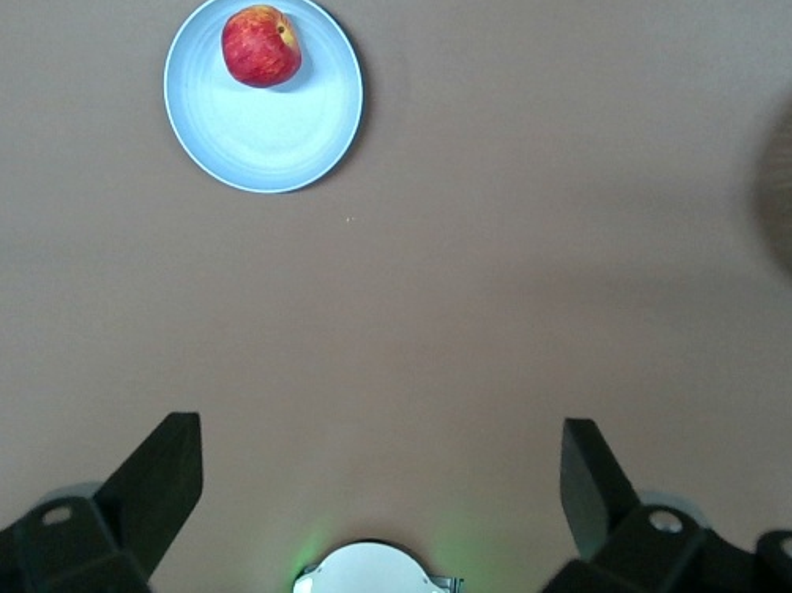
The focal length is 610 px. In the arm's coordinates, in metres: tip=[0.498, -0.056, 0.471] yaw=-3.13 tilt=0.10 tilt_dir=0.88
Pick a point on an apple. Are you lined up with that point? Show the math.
Apple: at (262, 46)
Spot straight below the gripper: (442, 204)
Gap right in the image ~ -0.145 m
Gap up in the image ~ 0.151 m
Image right, in the arm's axes = (cos(yaw), sin(yaw)) = (cos(-3.13), sin(-3.13)) = (-1.000, -0.012)
Image up, in the arm's axes = (-sin(yaw), cos(yaw)) = (0.012, -1.000)
Move = gap right * image right + gap up * image up = -0.145 * (-1.000, -0.012) + 0.151 * (0.012, -1.000) = (0.147, -0.149) m
Goal = tip + move = (0.498, -0.056) + (0.147, -0.149) = (0.645, -0.205) m
Distance to move = sqrt(0.147**2 + (-0.149)**2) = 0.209 m
Lined up (within 0.02 m)? 0.209 >= 0.02, so no
